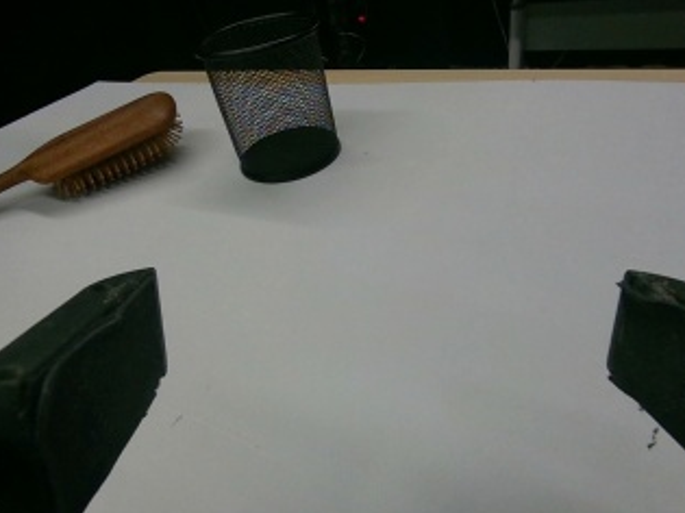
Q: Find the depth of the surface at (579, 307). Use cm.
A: Around 21.6 centimeters
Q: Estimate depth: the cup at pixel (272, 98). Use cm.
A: Around 31.5 centimeters
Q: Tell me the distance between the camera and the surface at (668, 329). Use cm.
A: Around 7.4 centimeters
